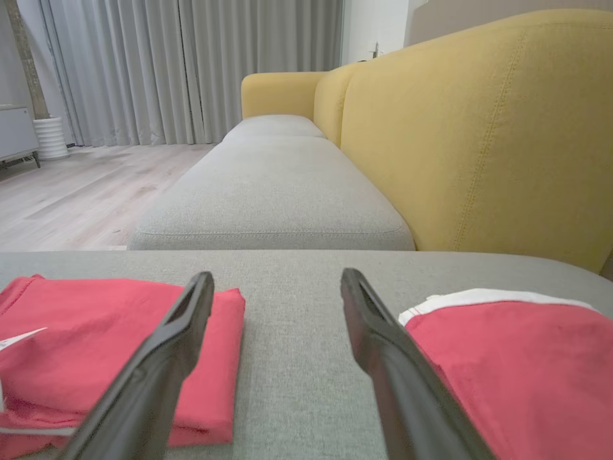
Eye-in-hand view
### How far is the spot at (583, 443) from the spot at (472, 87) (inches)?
~19.6 in

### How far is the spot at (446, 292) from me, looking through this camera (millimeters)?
~333 mm

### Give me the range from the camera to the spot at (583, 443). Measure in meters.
~0.163 m

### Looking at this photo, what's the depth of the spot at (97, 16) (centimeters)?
~297.1 cm

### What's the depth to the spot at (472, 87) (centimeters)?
~52.3 cm

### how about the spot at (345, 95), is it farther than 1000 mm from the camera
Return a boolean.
true

